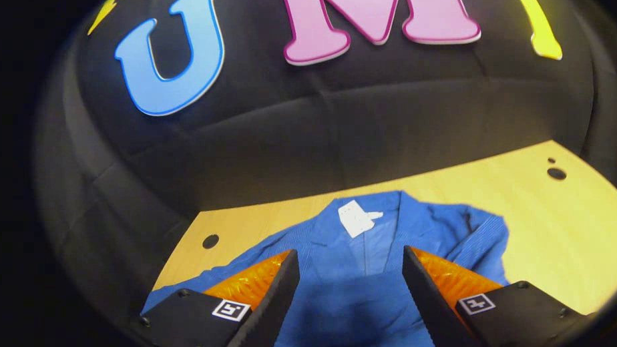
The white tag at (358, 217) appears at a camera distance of 385 mm.
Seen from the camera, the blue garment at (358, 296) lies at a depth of 229 mm.
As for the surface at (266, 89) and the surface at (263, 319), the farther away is the surface at (266, 89).
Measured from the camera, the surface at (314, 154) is 434 mm away.
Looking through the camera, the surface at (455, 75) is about 280 mm away.
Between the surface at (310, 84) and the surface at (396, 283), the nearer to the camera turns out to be the surface at (396, 283).
